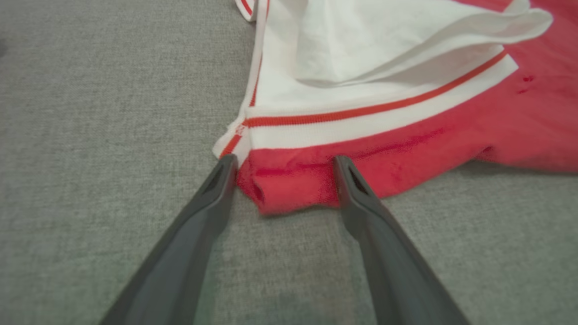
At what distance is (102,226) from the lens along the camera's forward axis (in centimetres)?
8.3

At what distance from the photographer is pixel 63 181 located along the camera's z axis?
0.288 feet

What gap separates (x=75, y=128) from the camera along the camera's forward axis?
10.0cm

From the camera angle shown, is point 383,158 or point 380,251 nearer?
point 380,251

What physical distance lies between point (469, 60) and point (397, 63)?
48 millimetres

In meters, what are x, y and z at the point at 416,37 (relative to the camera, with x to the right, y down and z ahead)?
(0.056, -0.055, 0.106)

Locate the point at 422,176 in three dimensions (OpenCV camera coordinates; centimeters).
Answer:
(5.7, 0.6, 10.7)

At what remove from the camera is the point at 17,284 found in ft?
0.232

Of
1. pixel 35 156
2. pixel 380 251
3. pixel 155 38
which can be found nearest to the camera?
pixel 380 251

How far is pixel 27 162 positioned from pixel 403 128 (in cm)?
15.9

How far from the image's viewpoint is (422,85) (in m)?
0.120

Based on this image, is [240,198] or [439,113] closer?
[240,198]

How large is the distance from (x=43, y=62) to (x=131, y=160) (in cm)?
8.9

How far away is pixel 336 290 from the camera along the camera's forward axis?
0.085 metres

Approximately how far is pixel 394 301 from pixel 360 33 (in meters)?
0.107

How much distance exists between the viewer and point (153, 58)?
5.03 inches

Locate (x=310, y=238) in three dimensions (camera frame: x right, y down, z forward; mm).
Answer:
(8, 28, 91)

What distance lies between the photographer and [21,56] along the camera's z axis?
0.388 feet

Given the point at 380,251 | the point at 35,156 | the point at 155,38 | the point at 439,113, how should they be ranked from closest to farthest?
the point at 380,251
the point at 35,156
the point at 439,113
the point at 155,38

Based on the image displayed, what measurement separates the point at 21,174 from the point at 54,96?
0.043 meters

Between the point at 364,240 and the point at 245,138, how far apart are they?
5.7 cm

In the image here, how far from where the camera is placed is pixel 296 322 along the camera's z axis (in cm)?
7.9

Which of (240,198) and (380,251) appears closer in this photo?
(380,251)
